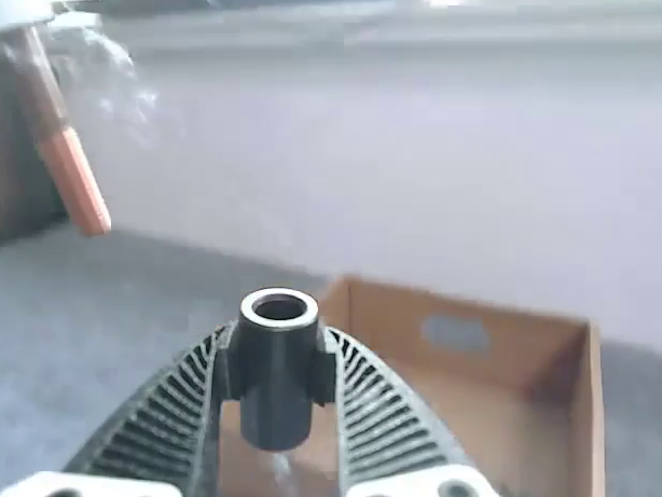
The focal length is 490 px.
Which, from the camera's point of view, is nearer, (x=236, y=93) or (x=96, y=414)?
(x=96, y=414)

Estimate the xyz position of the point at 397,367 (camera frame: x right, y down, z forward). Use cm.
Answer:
(5.3, 9.5, 39.5)

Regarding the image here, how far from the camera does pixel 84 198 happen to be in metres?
0.134

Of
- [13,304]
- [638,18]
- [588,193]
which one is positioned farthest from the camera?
[13,304]

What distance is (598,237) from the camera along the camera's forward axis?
407 millimetres

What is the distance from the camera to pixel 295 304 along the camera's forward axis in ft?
0.400

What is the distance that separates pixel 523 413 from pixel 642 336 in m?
0.151

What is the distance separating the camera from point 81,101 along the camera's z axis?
0.655 meters

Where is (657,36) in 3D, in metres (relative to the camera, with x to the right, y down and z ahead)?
(0.223, -0.145, 0.336)

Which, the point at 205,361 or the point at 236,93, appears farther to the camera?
the point at 236,93

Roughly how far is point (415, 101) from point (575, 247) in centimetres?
18.5

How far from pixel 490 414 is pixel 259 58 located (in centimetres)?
39.1

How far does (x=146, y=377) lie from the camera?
383 millimetres

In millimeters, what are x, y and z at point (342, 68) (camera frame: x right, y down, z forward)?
(11, -170, 460)

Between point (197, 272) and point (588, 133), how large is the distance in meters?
0.419

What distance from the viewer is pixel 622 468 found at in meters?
0.299

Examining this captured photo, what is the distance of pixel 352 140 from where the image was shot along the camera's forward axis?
483 mm

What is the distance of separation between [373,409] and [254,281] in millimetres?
459

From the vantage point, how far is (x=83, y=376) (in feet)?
1.263

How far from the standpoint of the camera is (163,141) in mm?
606

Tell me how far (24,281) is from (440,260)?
1.515ft

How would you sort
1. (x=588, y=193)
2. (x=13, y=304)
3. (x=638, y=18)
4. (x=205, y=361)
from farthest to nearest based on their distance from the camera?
(x=13, y=304) → (x=588, y=193) → (x=638, y=18) → (x=205, y=361)

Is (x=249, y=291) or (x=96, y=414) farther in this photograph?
(x=249, y=291)
